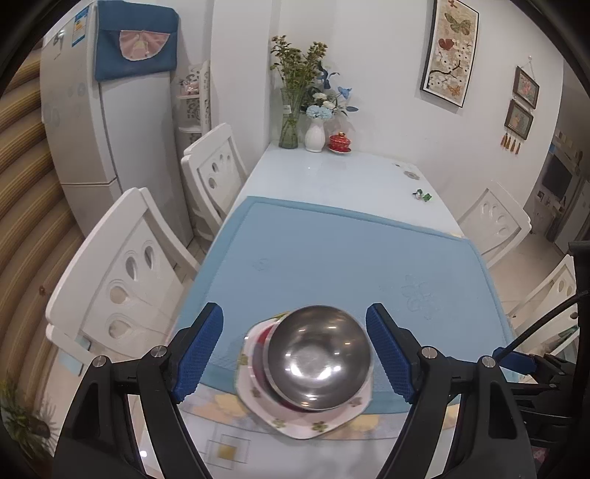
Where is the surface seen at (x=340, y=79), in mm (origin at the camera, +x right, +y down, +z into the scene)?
(216, -751, 802)

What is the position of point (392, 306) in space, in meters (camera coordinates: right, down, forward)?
(0.195, 0.118, 0.407)

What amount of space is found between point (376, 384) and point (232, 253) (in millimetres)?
374

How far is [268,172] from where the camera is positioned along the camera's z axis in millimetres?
770

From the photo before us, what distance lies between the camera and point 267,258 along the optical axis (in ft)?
1.534

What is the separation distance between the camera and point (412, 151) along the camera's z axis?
3.263 ft

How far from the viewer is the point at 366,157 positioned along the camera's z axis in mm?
1001

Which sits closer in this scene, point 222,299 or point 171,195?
point 222,299

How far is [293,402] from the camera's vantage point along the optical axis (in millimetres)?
180

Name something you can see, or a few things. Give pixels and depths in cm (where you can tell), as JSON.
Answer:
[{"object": "red lidded cup", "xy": [340, 142], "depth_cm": 93.6}, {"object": "white vase", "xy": [315, 134], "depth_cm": 91.4}, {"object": "fridge", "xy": [96, 129]}, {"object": "flowered plate", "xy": [295, 416], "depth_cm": 23.3}, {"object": "blue mat", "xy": [332, 258], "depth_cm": 48.7}, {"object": "white worktop", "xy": [332, 173], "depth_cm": 82.0}]

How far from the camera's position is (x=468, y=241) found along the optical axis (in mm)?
585

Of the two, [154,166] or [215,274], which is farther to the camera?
[154,166]

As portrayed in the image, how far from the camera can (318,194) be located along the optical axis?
688 millimetres

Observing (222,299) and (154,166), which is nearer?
(222,299)

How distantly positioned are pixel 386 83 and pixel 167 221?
1.361 meters

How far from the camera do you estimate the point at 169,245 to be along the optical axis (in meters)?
0.480

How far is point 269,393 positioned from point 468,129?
1.396m

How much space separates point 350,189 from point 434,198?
0.398m
